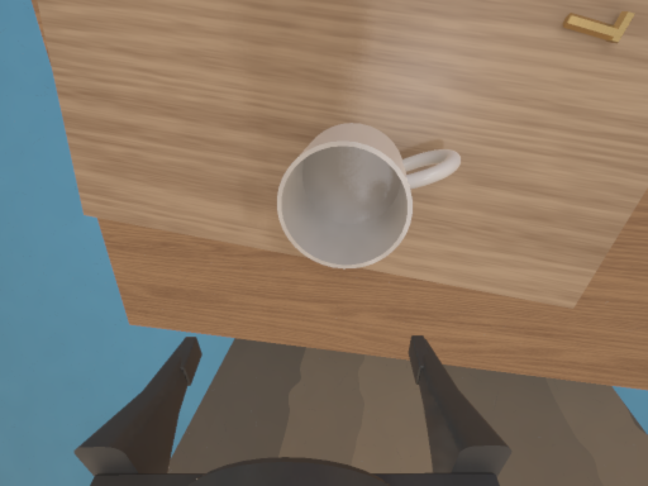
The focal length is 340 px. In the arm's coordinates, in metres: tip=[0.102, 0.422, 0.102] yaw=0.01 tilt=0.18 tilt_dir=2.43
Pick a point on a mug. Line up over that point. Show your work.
Mug: at (353, 195)
Going straight down, the gripper lands at: (344, 194)
Gap right in the picture ≈ 0.008 m
Gap up in the picture ≈ -0.001 m
Picture right, in the arm's axes = (cos(yaw), sin(yaw)) = (cos(0.01), sin(0.01)) = (1.000, 0.010)
Picture up, in the arm's axes = (-sin(yaw), cos(yaw)) = (-0.010, 1.000)
Move = gap right * picture right + gap up * picture up = 0.008 * (1.000, 0.010) + (-0.001) * (-0.010, 1.000) = (0.008, -0.001) m
New position = tip + move = (0.102, 0.422) + (0.008, -0.001) = (0.110, 0.421) m
Length of the move = sqrt(0.008^2 + (-0.001)^2) = 0.008 m
Already lined up (within 0.02 m)? 0.008 < 0.02, so yes
